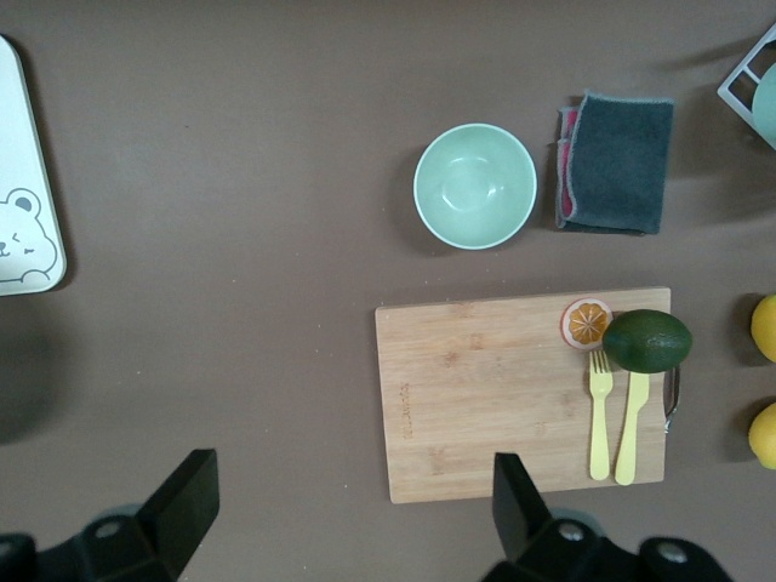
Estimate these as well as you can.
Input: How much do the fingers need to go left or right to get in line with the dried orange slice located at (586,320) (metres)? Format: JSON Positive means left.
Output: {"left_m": -0.228}
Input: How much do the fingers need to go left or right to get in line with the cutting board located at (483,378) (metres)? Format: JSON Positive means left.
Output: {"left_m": -0.118}
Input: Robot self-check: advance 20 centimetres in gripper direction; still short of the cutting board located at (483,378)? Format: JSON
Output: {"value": true}
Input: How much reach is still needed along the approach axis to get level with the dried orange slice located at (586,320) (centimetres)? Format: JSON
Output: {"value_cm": 34.8}
